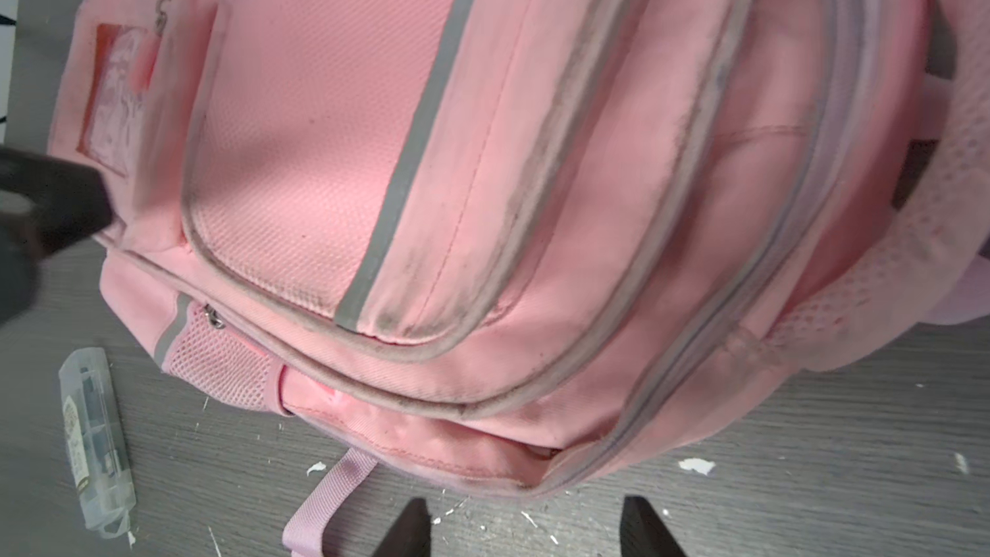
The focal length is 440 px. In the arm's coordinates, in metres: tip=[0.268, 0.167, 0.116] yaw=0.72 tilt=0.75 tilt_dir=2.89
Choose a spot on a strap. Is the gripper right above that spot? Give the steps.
Strap: pixel (303, 532)
Where the gripper would land: (526, 516)
Gap right in the image ≈ -0.171 m
Gap up in the image ≈ -0.062 m
Image right, in the arm's axes = (cos(yaw), sin(yaw)) = (cos(0.72), sin(0.72)) = (0.752, 0.659)
Image up, in the arm's axes = (-sin(yaw), cos(yaw)) = (-0.659, 0.752)
Move = gap right × image right + gap up × image up = -0.171 × (0.752, 0.659) + (-0.062) × (-0.659, 0.752) = (-0.088, -0.159) m
New position = tip + move = (0.268, 0.167) + (-0.088, -0.159) = (0.180, 0.008) m
Length of the move = √((-0.088)² + (-0.159)²) = 0.182 m
Lined up (within 0.02 m)? 0.182 ≥ 0.02, so no
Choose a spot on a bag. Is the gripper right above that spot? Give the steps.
Bag: pixel (497, 132)
Where the gripper would land: (526, 516)
Gap right in the image ≈ -0.014 m
Gap up in the image ≈ 0.086 m
Image right, in the arm's axes = (cos(yaw), sin(yaw)) = (cos(0.72), sin(0.72)) = (0.752, 0.659)
Image up, in the arm's axes = (-sin(yaw), cos(yaw)) = (-0.659, 0.752)
Move = gap right × image right + gap up × image up = -0.014 × (0.752, 0.659) + 0.086 × (-0.659, 0.752) = (-0.067, 0.055) m
New position = tip + move = (0.268, 0.167) + (-0.067, 0.055) = (0.201, 0.222) m
Length of the move = √((-0.067)² + 0.055²) = 0.087 m
Lined up (within 0.02 m)? 0.087 ≥ 0.02, so no
